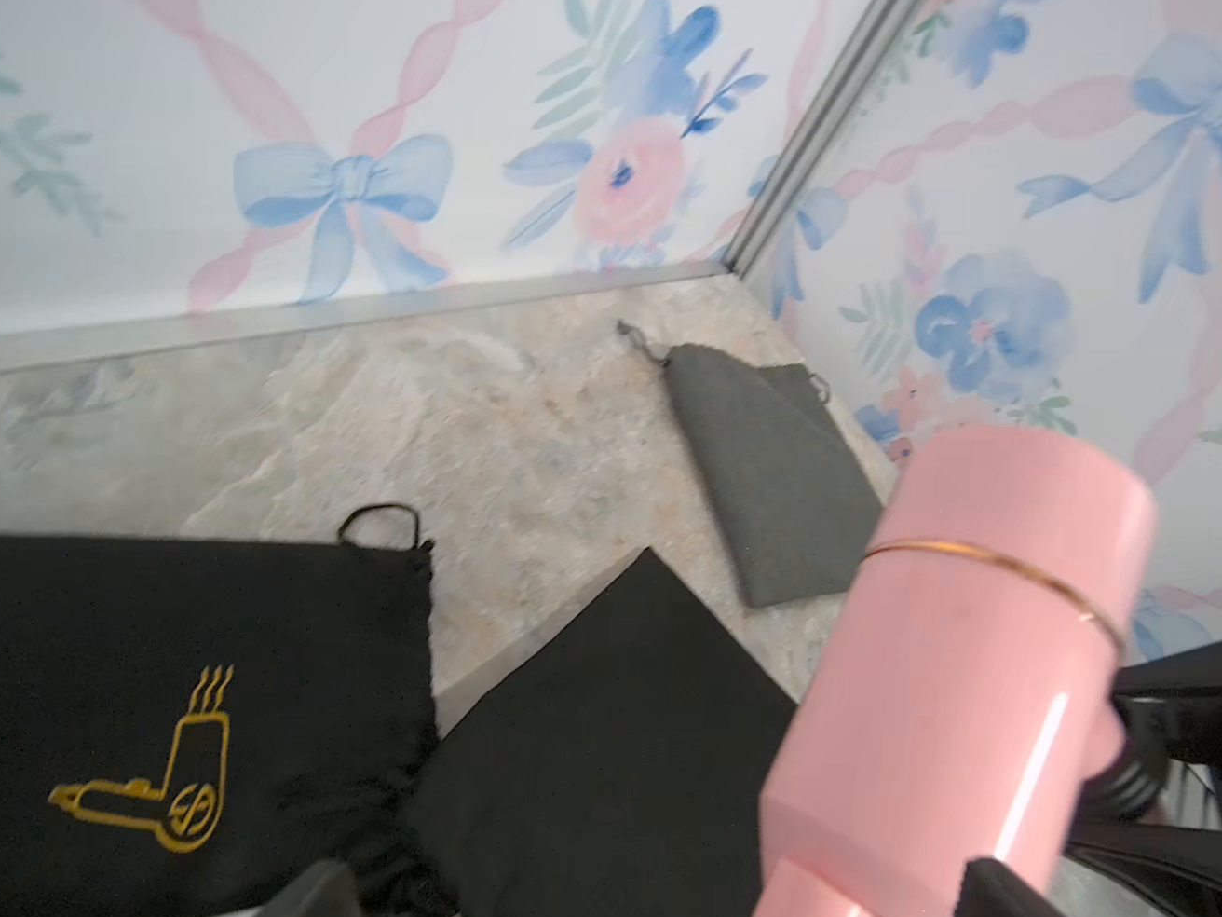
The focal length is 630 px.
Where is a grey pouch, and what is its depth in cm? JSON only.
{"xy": [766, 474], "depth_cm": 54.8}
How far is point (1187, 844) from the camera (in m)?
0.167
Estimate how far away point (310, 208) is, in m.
0.408
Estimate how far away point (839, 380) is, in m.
0.792
